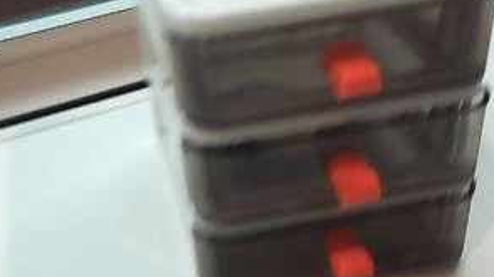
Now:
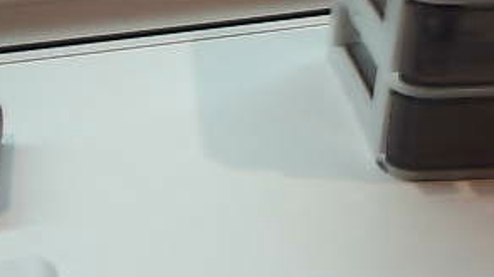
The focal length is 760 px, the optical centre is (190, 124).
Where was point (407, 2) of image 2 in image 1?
[183, 140]
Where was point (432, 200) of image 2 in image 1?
out of view
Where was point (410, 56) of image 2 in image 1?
[204, 190]
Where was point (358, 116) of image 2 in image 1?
[183, 227]
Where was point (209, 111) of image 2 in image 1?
[19, 241]
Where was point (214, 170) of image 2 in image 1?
out of view
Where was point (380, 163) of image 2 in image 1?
out of view
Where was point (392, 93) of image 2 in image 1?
[192, 228]
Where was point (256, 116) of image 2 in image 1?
[71, 241]
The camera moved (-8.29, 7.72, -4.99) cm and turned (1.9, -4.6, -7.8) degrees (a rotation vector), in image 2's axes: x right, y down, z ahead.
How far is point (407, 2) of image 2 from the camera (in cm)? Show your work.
Match in image 1: (183, 140)
Lens distortion: small
Without the rotation = (183, 140) rotated by (-1.9, 4.6, 7.8) degrees = (240, 168)
Shift in x = 240 - 407 = -167 px
Pixels from centre = 240 - 190 = 50 px
Depth = (focal length × move right - pixels from centre × move ahead) / shift = (760 × (-8.29) - 50 × (-4.99)) / (-167) = (-6300.4 - (-249.5)) / (-167) = -6050.9 / (-167) = 36.2 cm
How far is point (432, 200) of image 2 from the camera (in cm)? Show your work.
Match in image 1: out of view, so can't triangulate
Depth ≈ 39.8 cm
